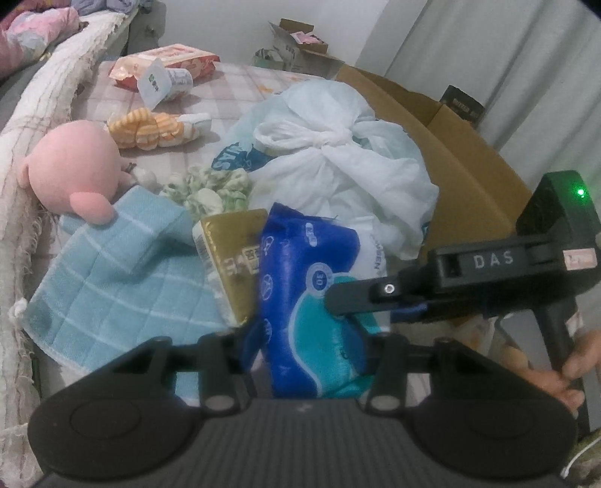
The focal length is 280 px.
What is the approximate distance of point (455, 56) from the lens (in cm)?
113.1

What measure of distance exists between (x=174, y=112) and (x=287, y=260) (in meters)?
0.333

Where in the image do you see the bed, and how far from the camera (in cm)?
(233, 98), 40.8 cm

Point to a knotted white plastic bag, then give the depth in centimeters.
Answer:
(338, 165), 21.2 centimeters

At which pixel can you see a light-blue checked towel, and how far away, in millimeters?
(120, 285), 159 millimeters

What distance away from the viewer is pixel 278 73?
0.567m

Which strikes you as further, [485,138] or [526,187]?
[485,138]

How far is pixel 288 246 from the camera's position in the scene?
140 millimetres

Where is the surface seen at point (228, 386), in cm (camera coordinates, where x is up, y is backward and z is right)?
(-3.4, -6.8, -2.0)

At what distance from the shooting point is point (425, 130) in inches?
10.33

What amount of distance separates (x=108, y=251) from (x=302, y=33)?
6.474 feet

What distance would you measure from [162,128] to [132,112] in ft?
0.133

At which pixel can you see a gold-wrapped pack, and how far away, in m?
(233, 255), 0.179 m

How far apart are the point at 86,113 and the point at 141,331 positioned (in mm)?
333

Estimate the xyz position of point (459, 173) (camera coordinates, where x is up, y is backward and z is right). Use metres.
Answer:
(0.085, -0.239, 0.156)

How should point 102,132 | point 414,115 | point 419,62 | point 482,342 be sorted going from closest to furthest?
point 102,132 < point 482,342 < point 414,115 < point 419,62

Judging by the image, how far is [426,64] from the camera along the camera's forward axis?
1301 millimetres

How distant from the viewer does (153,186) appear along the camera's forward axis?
0.762 ft

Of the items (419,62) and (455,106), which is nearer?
(455,106)

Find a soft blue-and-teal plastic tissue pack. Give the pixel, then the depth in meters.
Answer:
(312,319), 0.138 meters

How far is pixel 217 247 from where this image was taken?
17.5 cm

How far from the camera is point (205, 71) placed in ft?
1.359
